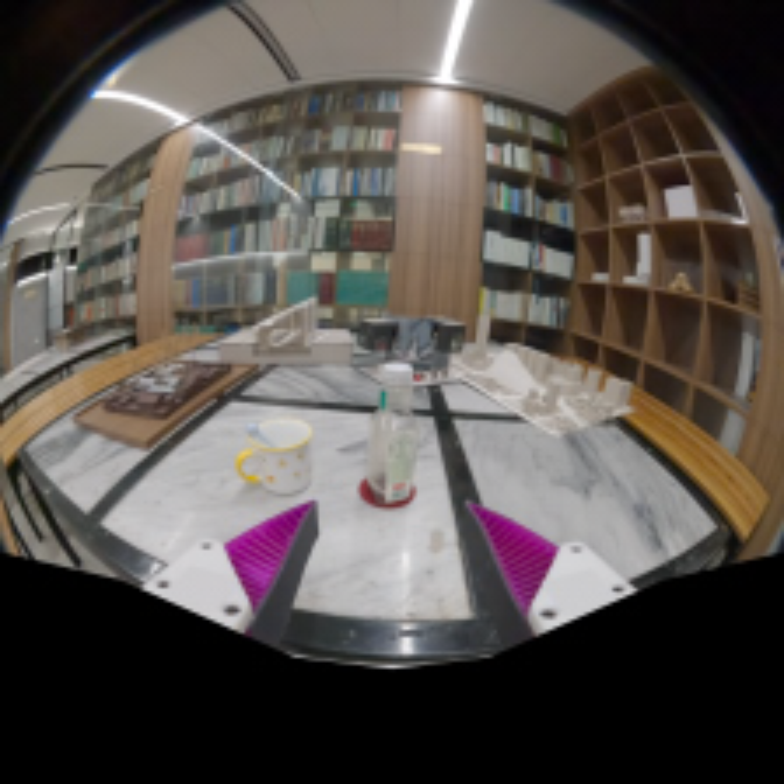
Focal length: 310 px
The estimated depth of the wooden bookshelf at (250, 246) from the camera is 233.5 cm.
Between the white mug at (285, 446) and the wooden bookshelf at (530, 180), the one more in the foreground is the white mug.
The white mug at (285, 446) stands 9.1 cm high.
